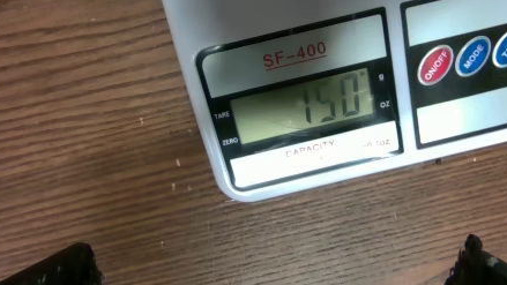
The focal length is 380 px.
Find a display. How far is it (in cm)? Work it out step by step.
Position in the image: (326, 102)
Edges: (236, 123), (370, 91)
Span in the image = sqrt((370 - 236)**2 + (123 - 91)**2) = 138 px
Actual span ~ 5.1 cm
Distance = focal length * actual span / span in the image = 380 * 5.1 / 138 = 14.0 cm
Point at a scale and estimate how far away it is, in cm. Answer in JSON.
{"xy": [370, 68], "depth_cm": 13.7}
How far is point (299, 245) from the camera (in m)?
0.170
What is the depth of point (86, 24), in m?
0.147
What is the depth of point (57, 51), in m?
0.149
